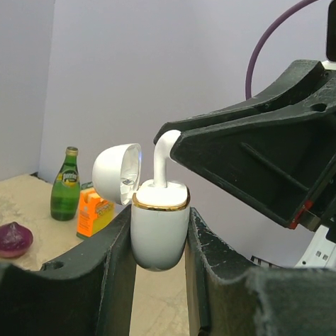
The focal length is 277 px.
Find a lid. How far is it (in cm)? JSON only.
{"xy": [115, 173], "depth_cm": 12.0}
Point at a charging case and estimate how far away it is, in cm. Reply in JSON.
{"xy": [158, 233], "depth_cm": 10.1}
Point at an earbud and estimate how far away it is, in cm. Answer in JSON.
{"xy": [162, 160], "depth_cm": 12.7}
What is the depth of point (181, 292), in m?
0.572
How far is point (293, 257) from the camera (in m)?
0.713
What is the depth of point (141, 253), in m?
0.106
